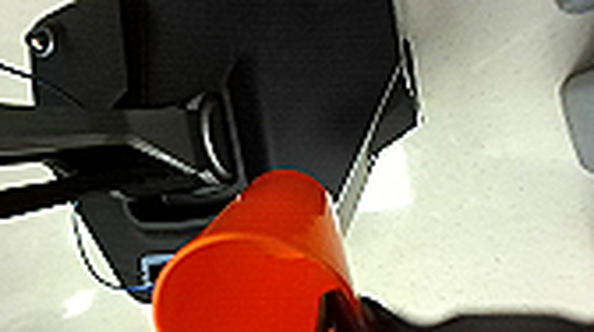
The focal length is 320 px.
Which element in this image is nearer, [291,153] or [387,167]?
[291,153]

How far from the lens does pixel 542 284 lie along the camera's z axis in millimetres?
657

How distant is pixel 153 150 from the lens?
32.4 cm

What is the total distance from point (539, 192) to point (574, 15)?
1.096ft

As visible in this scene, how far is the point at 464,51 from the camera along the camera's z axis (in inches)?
24.98

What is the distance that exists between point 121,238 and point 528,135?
77.6 cm

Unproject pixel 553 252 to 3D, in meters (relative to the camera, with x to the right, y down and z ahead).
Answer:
(0.519, 0.176, 0.644)

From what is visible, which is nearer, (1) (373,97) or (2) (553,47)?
(1) (373,97)

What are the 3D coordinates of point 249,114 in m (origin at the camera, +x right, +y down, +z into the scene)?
(-0.065, -0.070, 0.438)

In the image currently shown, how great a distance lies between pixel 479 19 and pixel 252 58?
47.3 centimetres

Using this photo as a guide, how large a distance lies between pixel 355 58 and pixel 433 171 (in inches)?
15.17

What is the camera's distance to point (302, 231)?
0.456 feet

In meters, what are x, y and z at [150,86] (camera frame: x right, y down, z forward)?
(-0.249, -0.136, 0.544)

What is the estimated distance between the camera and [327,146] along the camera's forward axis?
416mm

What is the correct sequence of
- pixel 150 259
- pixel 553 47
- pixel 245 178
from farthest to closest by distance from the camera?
pixel 553 47 → pixel 150 259 → pixel 245 178

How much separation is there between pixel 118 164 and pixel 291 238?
27.8 centimetres

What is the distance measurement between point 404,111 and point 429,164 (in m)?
0.280

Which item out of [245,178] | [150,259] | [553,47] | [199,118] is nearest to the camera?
[199,118]

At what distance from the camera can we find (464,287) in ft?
2.306

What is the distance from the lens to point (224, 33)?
1.615 ft

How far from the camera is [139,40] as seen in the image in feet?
1.793

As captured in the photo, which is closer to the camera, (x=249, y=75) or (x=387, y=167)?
(x=249, y=75)

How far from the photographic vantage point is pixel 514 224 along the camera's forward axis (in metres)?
0.658
